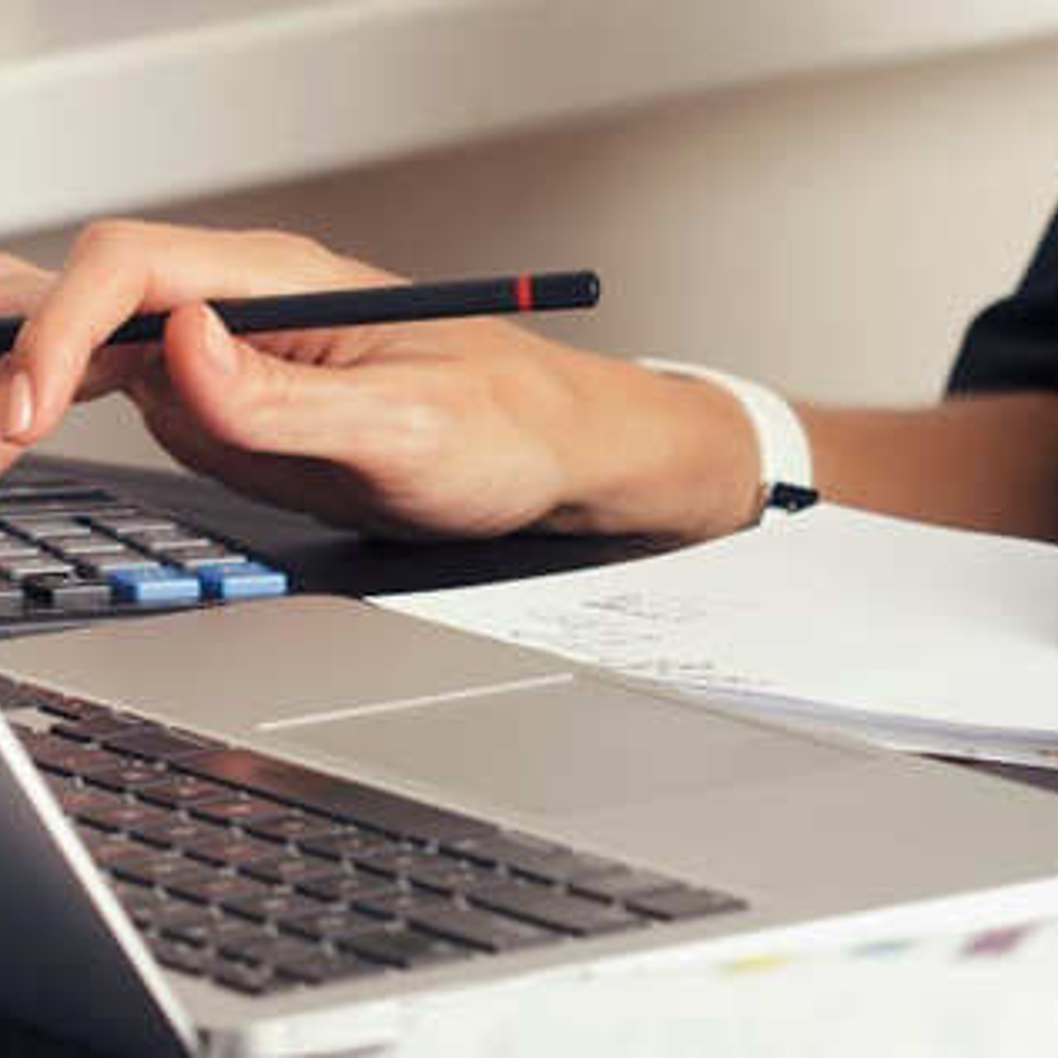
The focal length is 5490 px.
Tell me how far into the scene the pencil near <236, 319> sits, measured from the camera. Tell me briefly.
Answer:
121.1 centimeters.
Tell me how far into the scene the spiral notebook near <969, 647> sits, measured from the camera. Tell me briefly.
Answer:
112.6 centimeters.
Tell me how far into the scene the keyboard key near <333, 795> sits, measured from the camera. Tell me briefly.
Answer:
97.3 centimeters.
Tell me how far into the scene the laptop keyboard near <313, 862> sits, measured from the camera. Tell me briefly.
Answer:
93.1 centimeters.
